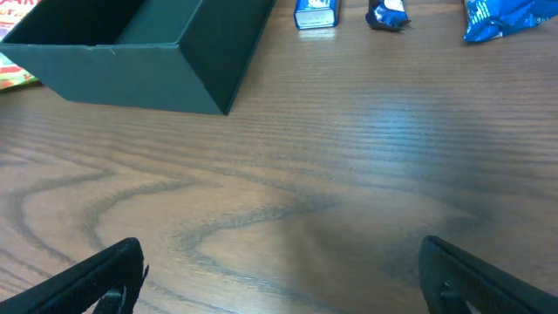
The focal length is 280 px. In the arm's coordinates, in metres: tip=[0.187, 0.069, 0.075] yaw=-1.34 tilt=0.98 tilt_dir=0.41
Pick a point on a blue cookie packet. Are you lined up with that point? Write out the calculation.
Blue cookie packet: at (386, 16)
Spot straight below the gripper: (313, 286)
Offset right in the picture: about 0.076 m
Offset up in the picture: about 0.201 m
Picture right, in the arm's axes = (cos(yaw), sin(yaw)) = (cos(-1.34), sin(-1.34)) = (0.229, -0.973)
Picture up, in the arm's axes = (-sin(yaw), cos(yaw)) = (0.973, 0.229)
Move = offset right * picture right + offset up * picture up = 0.076 * (0.229, -0.973) + 0.201 * (0.973, 0.229) = (0.213, -0.028) m
New position = tip + move = (0.187, 0.069) + (0.213, -0.028) = (0.400, 0.041) m
Distance to move = sqrt(0.213^2 + (-0.028)^2) = 0.215 m
Lined up (within 0.02 m)? 0.215 >= 0.02, so no
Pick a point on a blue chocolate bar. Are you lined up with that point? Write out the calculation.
Blue chocolate bar: at (318, 17)
Spot straight below the gripper: (313, 286)
Offset right in the picture: about 0.021 m
Offset up in the picture: about 0.227 m
Picture right, in the arm's axes = (cos(yaw), sin(yaw)) = (cos(-1.34), sin(-1.34)) = (0.229, -0.973)
Picture up, in the arm's axes = (-sin(yaw), cos(yaw)) = (0.973, 0.229)
Move = offset right * picture right + offset up * picture up = 0.021 * (0.229, -0.973) + 0.227 * (0.973, 0.229) = (0.226, 0.032) m
New position = tip + move = (0.187, 0.069) + (0.226, 0.032) = (0.413, 0.101) m
Distance to move = sqrt(0.226^2 + 0.032^2) = 0.228 m
Lined up (within 0.02 m)? 0.228 >= 0.02, so no
